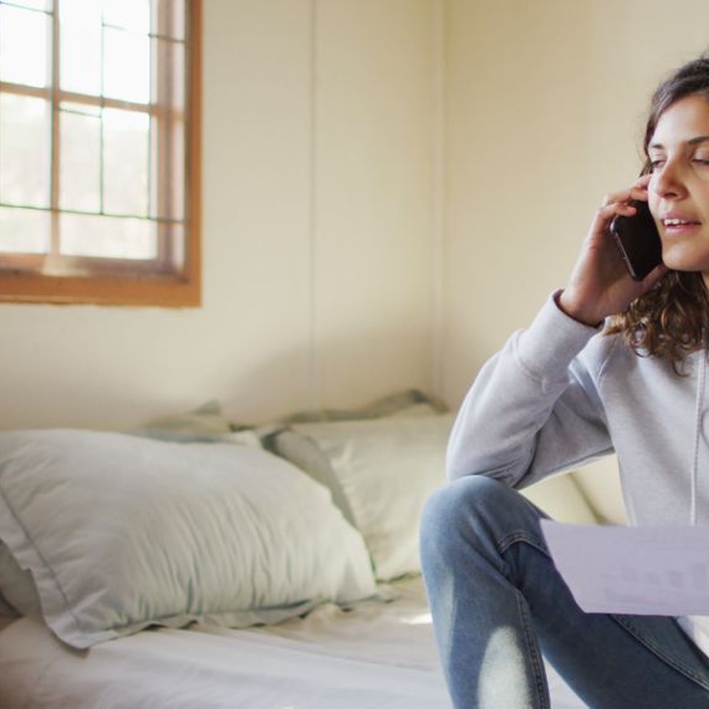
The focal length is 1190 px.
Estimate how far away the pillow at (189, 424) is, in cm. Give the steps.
Opposite edges: (130, 433), (261, 441)
True size ≈ 27.6 cm
Size in pixels = √((261 - 130)² + (441 - 433)²) = 131 px
Distance from the camera = focal length × true size / size in pixels = 1190 × 27.6 / 131 = 250.7 cm
